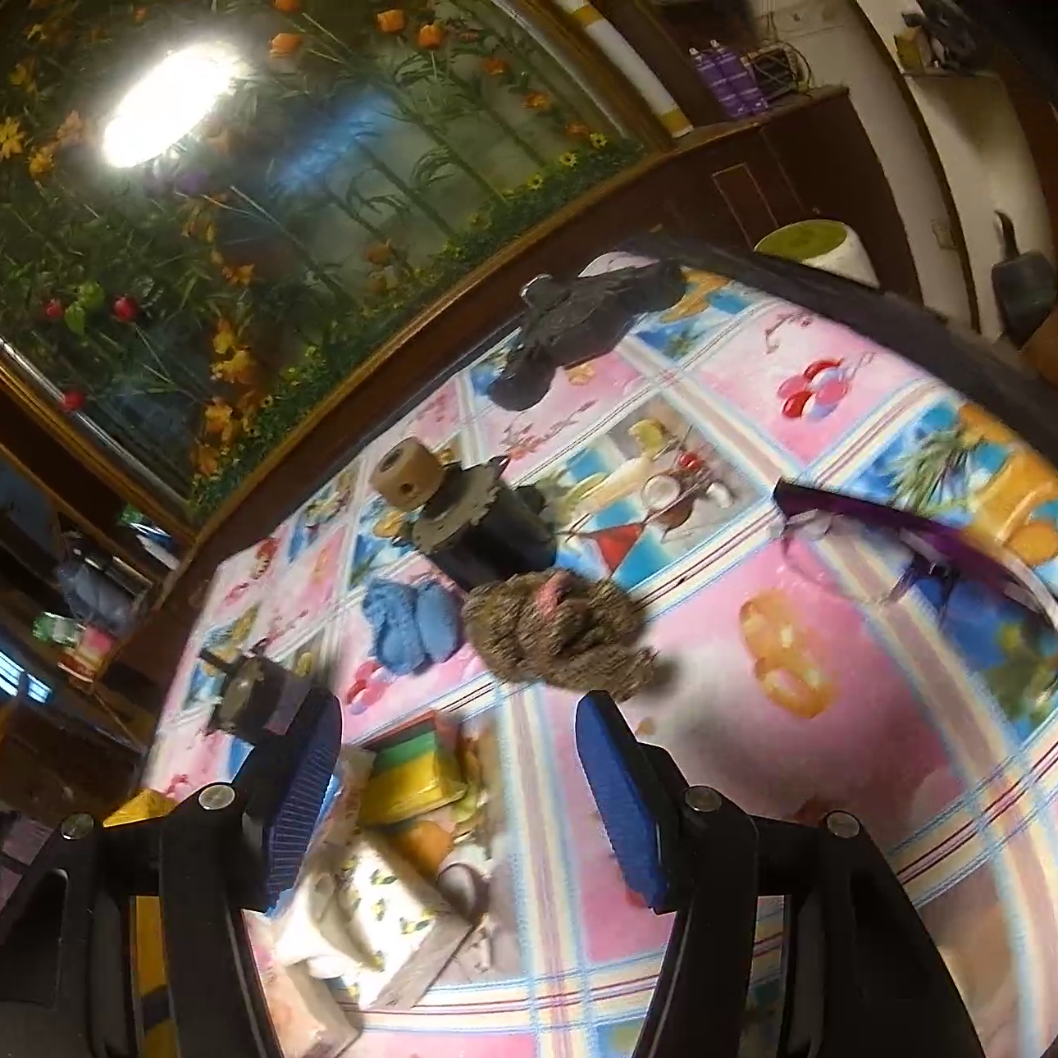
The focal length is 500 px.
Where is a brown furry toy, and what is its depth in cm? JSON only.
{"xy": [559, 632], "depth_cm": 17.0}
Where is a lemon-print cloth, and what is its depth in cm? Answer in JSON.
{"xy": [383, 911], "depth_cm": 15.9}
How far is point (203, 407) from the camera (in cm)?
128.7
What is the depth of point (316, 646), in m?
0.390
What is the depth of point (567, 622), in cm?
17.0
